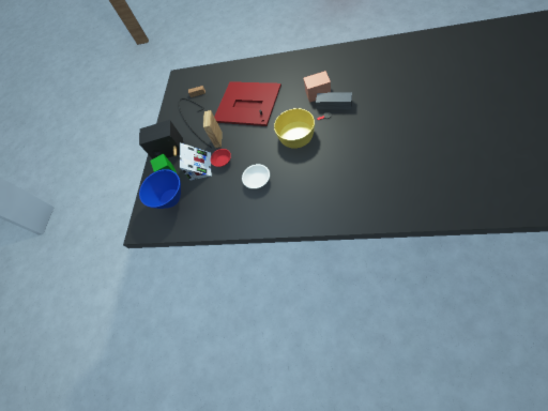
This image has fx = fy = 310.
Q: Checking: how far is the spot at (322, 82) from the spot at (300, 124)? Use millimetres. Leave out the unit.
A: 138
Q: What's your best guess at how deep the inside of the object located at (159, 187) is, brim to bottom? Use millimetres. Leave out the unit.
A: 59
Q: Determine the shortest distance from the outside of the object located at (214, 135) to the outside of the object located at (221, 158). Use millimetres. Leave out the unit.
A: 22
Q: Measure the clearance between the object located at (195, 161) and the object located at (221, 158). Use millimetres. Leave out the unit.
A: 13
